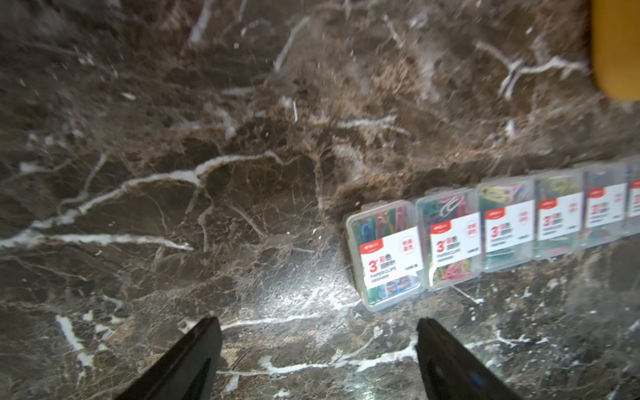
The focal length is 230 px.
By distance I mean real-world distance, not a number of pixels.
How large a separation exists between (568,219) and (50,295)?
1.291 feet

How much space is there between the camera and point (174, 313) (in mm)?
161

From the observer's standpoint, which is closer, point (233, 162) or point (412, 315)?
point (233, 162)

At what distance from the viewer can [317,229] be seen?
0.176 metres

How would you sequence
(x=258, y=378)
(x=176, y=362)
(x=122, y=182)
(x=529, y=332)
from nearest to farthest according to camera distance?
(x=176, y=362)
(x=122, y=182)
(x=258, y=378)
(x=529, y=332)

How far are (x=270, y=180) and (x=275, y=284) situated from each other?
7.5 centimetres

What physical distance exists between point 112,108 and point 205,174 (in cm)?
6.4

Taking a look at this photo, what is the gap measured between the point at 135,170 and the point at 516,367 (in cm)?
39.1

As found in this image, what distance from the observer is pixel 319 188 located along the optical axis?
0.172 metres

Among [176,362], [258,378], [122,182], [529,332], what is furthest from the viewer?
[529,332]

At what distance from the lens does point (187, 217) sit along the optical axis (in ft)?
0.508

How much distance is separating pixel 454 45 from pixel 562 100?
12.6 centimetres

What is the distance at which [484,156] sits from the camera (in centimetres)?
20.2

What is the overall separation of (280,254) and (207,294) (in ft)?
0.190

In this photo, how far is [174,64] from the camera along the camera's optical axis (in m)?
0.142

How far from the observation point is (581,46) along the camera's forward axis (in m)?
0.209

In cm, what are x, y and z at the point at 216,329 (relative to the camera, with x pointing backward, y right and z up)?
(-9.2, -4.2, -5.0)

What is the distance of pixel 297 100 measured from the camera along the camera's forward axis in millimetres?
161

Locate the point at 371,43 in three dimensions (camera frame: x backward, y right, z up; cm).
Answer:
(-16.8, 3.8, 10.8)

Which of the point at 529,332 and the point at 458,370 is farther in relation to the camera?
the point at 529,332

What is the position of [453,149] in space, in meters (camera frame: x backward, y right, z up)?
(-0.194, 0.113, 0.040)

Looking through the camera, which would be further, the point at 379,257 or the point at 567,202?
the point at 567,202

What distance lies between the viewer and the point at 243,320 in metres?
0.172
